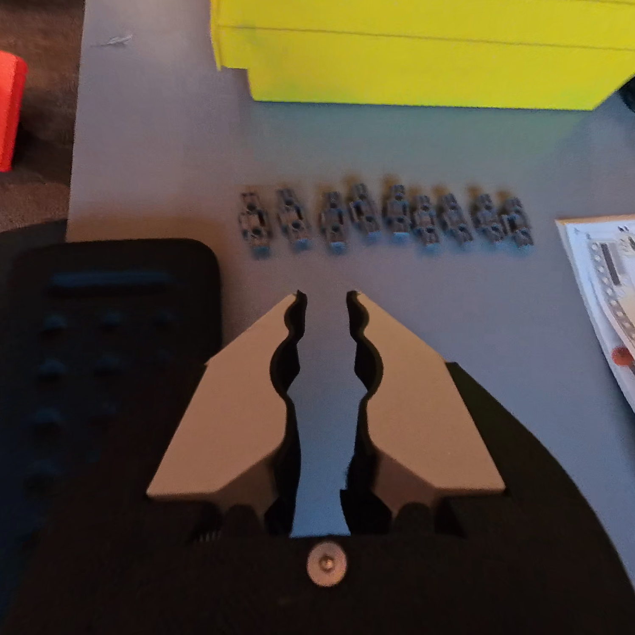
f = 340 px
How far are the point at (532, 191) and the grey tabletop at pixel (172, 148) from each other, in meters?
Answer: Approximately 0.246 m
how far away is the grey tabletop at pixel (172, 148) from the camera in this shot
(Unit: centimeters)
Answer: Approximately 22.3 cm
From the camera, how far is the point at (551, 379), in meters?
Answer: Approximately 0.200 m
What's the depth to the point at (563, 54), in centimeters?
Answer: Approximately 21.4 cm
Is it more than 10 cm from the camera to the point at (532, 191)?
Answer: Yes
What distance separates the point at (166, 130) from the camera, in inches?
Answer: Approximately 8.9 in
